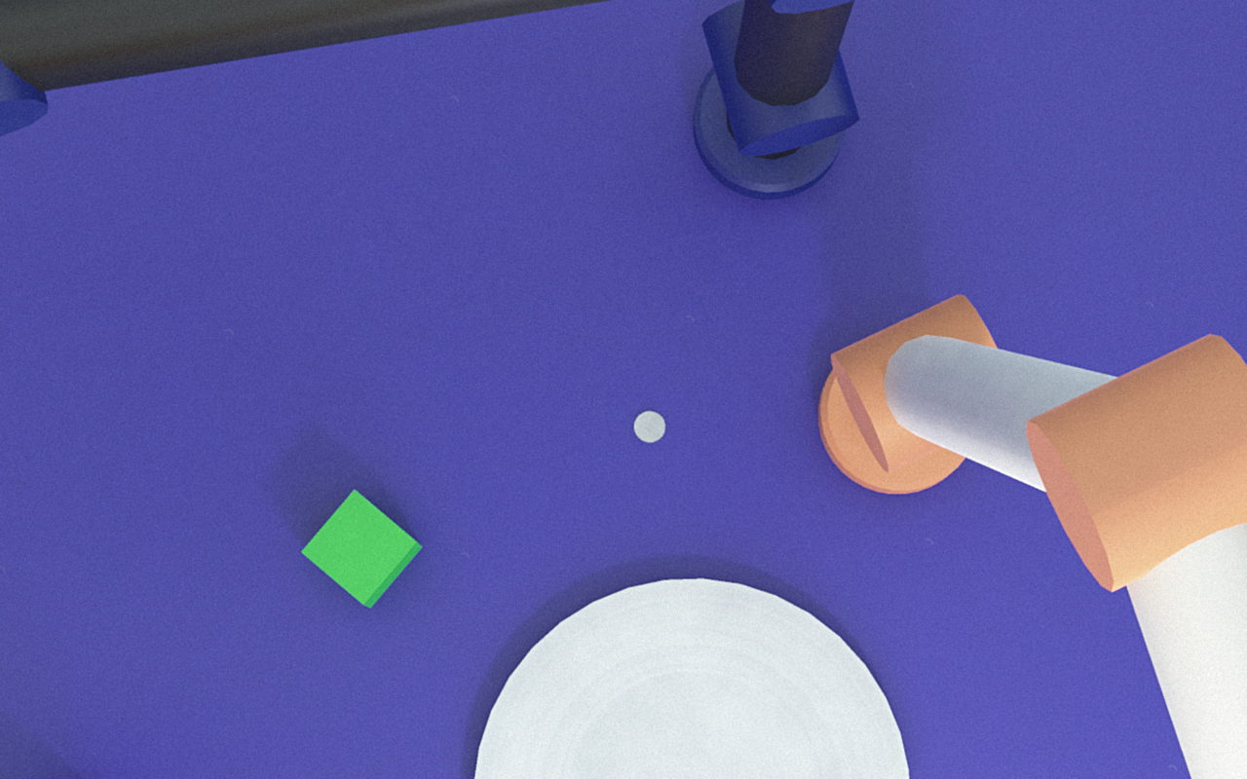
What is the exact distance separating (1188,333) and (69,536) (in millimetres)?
715

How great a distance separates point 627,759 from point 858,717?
0.145m

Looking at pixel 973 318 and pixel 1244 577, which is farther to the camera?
pixel 973 318

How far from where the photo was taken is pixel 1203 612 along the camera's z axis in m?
1.190

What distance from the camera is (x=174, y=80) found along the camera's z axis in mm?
1929

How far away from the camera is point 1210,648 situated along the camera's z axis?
47.04 inches

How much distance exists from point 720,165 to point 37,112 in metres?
0.534

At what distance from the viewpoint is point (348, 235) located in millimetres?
1918

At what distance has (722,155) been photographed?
188.7 cm

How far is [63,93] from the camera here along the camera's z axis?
192.8 cm

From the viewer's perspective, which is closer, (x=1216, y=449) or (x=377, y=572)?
(x=1216, y=449)

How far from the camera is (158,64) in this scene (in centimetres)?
145.0

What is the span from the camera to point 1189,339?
1.909 m

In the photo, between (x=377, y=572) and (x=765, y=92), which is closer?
(x=765, y=92)

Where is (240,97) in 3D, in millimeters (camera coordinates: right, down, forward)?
(-244, -186, 1928)

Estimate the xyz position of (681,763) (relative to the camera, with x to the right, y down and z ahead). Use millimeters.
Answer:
(36, 232, 1876)

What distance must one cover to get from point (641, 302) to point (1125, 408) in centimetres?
76.3
